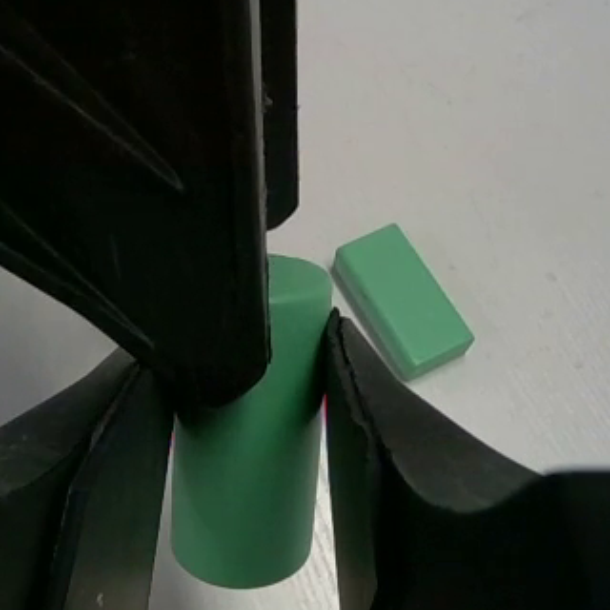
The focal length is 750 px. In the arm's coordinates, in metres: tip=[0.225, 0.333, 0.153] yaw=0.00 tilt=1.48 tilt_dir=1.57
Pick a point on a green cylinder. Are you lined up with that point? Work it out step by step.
Green cylinder: at (246, 460)
Spot straight below the gripper: (251, 336)
Gap right in the image ≈ 0.000 m
Gap up in the image ≈ -0.025 m
Image right, in the arm's axes = (cos(yaw), sin(yaw)) = (cos(0.00), sin(0.00)) = (1.000, 0.000)
Image up, in the arm's axes = (-sin(yaw), cos(yaw)) = (0.000, 1.000)
Move = gap right · image right + gap up · image up = 0.000 · (1.000, 0.000) + (-0.025) · (0.000, 1.000) = (0.000, -0.025) m
New position = tip + move = (0.225, 0.333) + (0.000, -0.025) = (0.225, 0.308) m
Distance to move = √(0.000² + (-0.025)²) = 0.025 m
Lined up (within 0.02 m)? 0.025 ≥ 0.02, so no
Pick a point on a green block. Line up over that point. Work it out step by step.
Green block: at (382, 271)
Spot straight below the gripper: (251, 336)
Gap right in the image ≈ 0.053 m
Gap up in the image ≈ 0.094 m
Image right, in the arm's axes = (cos(yaw), sin(yaw)) = (cos(0.00), sin(0.00)) = (1.000, 0.000)
Image up, in the arm's axes = (-sin(yaw), cos(yaw)) = (0.000, 1.000)
Move = gap right · image right + gap up · image up = 0.053 · (1.000, 0.000) + 0.094 · (0.000, 1.000) = (0.053, 0.094) m
New position = tip + move = (0.225, 0.333) + (0.053, 0.094) = (0.278, 0.427) m
Distance to move = √(0.053² + 0.094²) = 0.108 m
Already lined up (within 0.02 m)? 0.108 ≥ 0.02, so no
